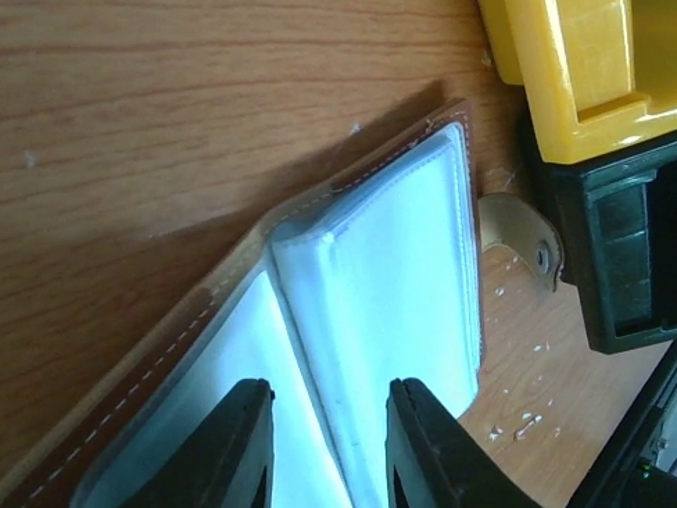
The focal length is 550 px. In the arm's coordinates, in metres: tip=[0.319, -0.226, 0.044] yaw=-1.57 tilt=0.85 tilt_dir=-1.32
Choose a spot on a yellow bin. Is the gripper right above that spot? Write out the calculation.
Yellow bin: pixel (624, 11)
Spot straight below the gripper: (248, 370)
Error right in the picture ≈ 0.091 m
Error up in the picture ≈ 0.072 m
Picture right, in the arm's axes = (cos(yaw), sin(yaw)) = (cos(-1.57), sin(-1.57)) = (0.001, -1.000)
Picture up, in the arm's axes = (-sin(yaw), cos(yaw)) = (1.000, 0.001)
Move = error right × picture right + error up × picture up = 0.091 × (0.001, -1.000) + 0.072 × (1.000, 0.001) = (0.072, -0.091) m
New position = tip + move = (0.319, -0.226) + (0.072, -0.091) = (0.391, -0.317) m
Distance to move = √(0.072² + (-0.091)²) = 0.116 m
Lined up (within 0.02 m)? 0.116 ≥ 0.02, so no
